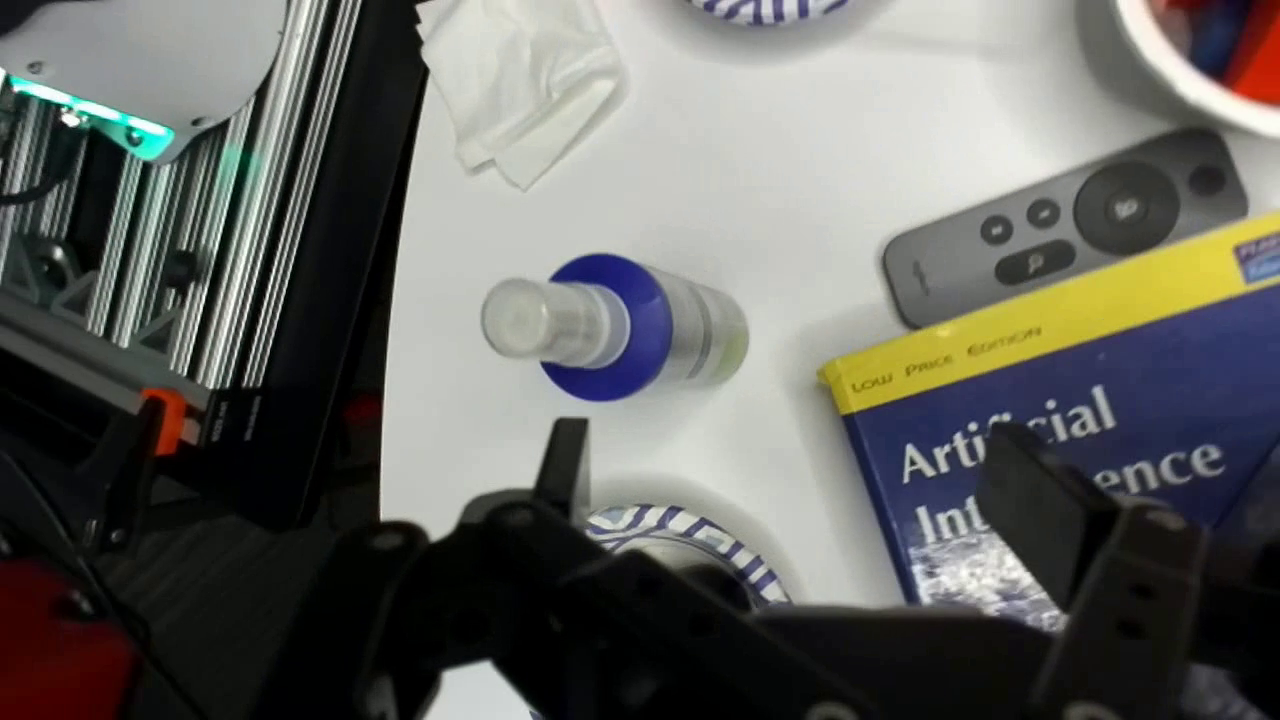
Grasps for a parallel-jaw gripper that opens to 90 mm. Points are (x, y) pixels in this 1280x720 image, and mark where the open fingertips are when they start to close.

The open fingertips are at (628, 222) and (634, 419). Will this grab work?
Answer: No

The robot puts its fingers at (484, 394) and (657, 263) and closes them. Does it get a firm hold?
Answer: Yes

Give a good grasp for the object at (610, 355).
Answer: [[574, 227], [581, 419]]

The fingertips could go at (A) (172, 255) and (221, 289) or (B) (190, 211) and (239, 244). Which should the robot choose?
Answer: A

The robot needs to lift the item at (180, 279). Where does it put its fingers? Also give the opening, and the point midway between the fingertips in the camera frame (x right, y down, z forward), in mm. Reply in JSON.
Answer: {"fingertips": [[185, 307], [207, 234]], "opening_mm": 47, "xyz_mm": [-268, -55, 438]}

